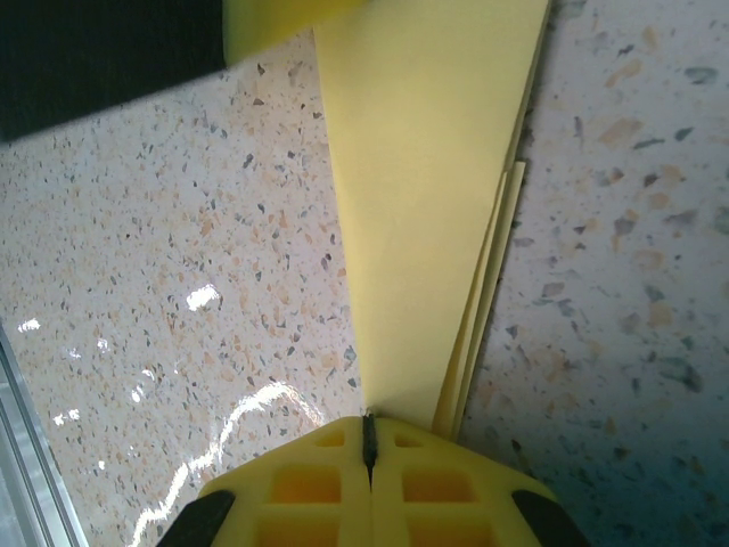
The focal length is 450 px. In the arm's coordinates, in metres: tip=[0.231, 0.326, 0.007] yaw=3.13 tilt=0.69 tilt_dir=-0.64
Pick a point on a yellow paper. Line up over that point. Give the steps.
Yellow paper: at (426, 76)
Where the gripper would land: (380, 438)
Gap right in the picture ≈ 0.013 m
Gap up in the picture ≈ 0.071 m
Picture right, in the arm's axes = (cos(yaw), sin(yaw)) = (cos(3.13), sin(3.13)) = (-1.000, 0.012)
Picture up, in the arm's axes = (-sin(yaw), cos(yaw)) = (-0.012, -1.000)
Move = gap right * picture right + gap up * picture up = 0.013 * (-1.000, 0.012) + 0.071 * (-0.012, -1.000) = (-0.014, -0.071) m
Goal = tip + move = (0.231, 0.326) + (-0.014, -0.071) = (0.217, 0.255) m
Length of the move = sqrt((-0.014)^2 + (-0.071)^2) = 0.072 m
Lined up to begin with (within 0.02 m)? 0.072 >= 0.02, so no
